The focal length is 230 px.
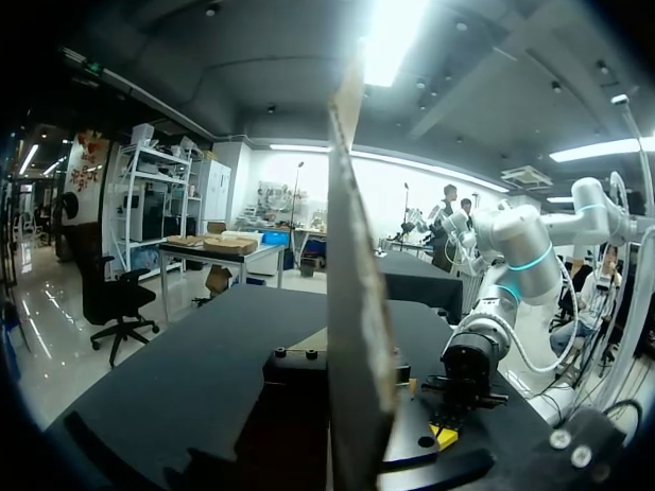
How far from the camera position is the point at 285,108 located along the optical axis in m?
3.947

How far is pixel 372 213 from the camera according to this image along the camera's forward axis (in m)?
4.813

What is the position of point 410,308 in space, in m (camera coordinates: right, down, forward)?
(0.277, 0.210, 0.692)

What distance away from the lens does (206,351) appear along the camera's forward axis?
340 mm

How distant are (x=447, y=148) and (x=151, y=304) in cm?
584.4

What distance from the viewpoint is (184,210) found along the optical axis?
9.432 ft

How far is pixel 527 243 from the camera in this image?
0.259 m

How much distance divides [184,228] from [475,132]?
5.681m

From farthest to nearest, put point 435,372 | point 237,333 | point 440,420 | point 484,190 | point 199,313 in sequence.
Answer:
point 484,190
point 199,313
point 237,333
point 435,372
point 440,420

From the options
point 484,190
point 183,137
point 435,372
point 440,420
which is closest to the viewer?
point 440,420

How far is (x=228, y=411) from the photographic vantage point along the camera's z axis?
0.702 ft

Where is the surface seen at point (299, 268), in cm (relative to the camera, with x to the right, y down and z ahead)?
(-50.4, 42.6, 404.4)

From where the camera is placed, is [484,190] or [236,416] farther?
[484,190]

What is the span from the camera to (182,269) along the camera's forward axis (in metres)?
2.914

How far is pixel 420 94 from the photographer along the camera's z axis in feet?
9.222

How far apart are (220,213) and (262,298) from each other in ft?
12.752

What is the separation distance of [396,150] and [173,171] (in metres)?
4.158

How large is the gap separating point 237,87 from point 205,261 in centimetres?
352.2

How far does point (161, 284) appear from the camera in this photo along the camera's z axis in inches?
53.10

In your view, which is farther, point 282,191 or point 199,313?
point 282,191

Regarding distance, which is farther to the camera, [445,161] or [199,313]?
[445,161]

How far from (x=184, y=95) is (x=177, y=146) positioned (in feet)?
2.684

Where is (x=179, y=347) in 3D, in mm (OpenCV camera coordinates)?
(-285, 192, 326)
